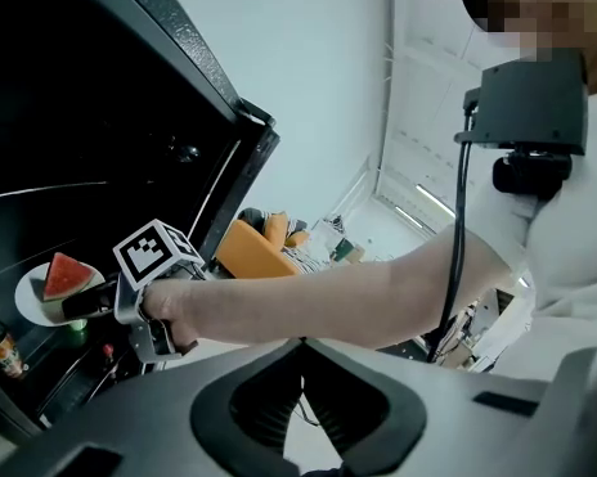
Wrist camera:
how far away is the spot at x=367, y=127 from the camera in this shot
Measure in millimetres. roughly 2392 millimetres
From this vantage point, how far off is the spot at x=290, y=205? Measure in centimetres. roughly 225.3 centimetres
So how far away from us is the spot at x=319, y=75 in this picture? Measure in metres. roughly 1.130 metres
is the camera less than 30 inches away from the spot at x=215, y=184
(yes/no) yes
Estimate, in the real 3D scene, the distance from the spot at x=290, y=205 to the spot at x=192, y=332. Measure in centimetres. roughly 212.6 centimetres
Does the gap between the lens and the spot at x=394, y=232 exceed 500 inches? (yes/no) no
